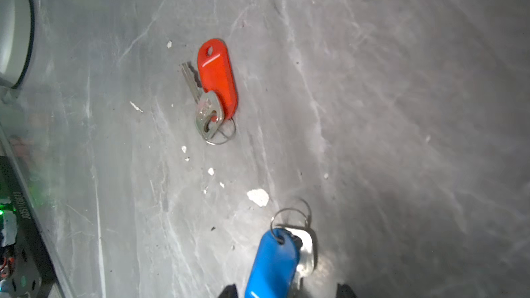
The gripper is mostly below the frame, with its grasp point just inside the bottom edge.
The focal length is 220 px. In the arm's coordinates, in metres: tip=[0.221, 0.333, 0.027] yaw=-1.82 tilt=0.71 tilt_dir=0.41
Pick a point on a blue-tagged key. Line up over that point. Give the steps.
Blue-tagged key: at (277, 256)
Where the gripper would land: (293, 286)
Offset right in the image ≈ -0.007 m
Offset up in the image ≈ 0.013 m
Image right, in the arm's axes = (cos(yaw), sin(yaw)) = (cos(-1.82), sin(-1.82)) = (-0.247, -0.969)
Image up, in the arm's axes = (-sin(yaw), cos(yaw)) = (0.969, -0.247)
Move = offset right * image right + offset up * image up = -0.007 * (-0.247, -0.969) + 0.013 * (0.969, -0.247) = (0.014, 0.004) m
New position = tip + move = (0.221, 0.333) + (0.014, 0.004) = (0.235, 0.337) m
Length of the move = sqrt(0.014^2 + 0.004^2) = 0.015 m
Lined up before the move (within 0.02 m)? 0.015 < 0.02, so yes
